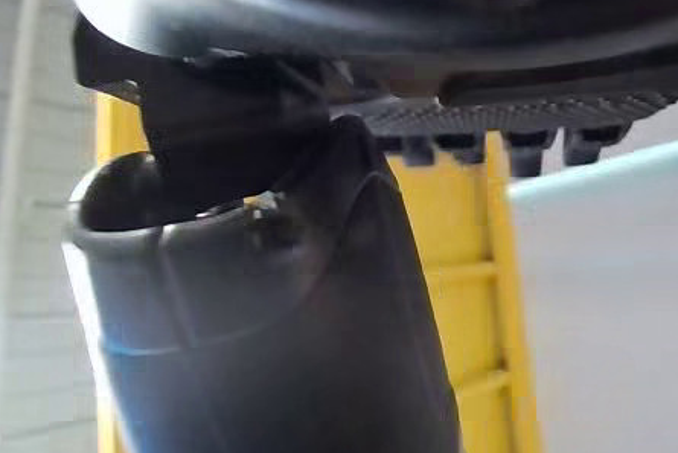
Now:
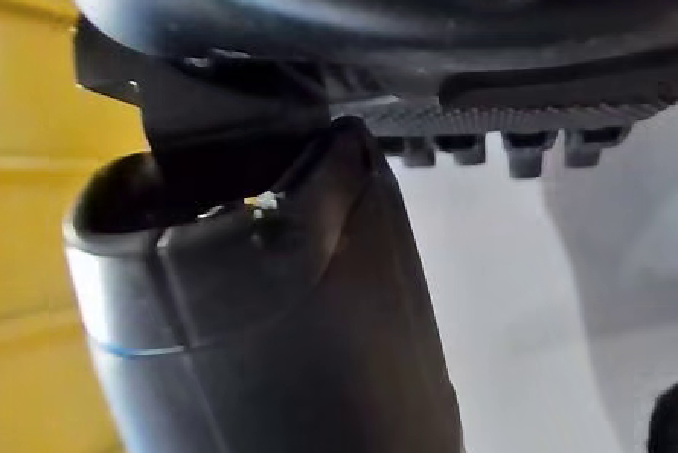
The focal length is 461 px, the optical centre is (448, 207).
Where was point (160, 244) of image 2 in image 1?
on the gripper
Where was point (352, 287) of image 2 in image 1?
on the gripper
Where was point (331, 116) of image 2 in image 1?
on the gripper
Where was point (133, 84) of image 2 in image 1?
on the gripper
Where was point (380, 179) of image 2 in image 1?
on the gripper
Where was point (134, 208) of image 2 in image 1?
on the gripper
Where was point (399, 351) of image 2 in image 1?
on the gripper
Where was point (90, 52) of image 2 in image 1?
on the gripper
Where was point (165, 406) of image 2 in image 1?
on the gripper
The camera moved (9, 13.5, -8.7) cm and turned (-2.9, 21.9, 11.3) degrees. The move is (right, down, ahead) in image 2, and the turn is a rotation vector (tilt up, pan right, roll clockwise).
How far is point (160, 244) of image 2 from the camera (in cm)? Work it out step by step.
Same point in image 1: it moves with the camera, so can't triangulate
Depth ≈ 5.3 cm
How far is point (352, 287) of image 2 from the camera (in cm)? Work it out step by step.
Same point in image 1: it moves with the camera, so can't triangulate
Depth ≈ 6.3 cm
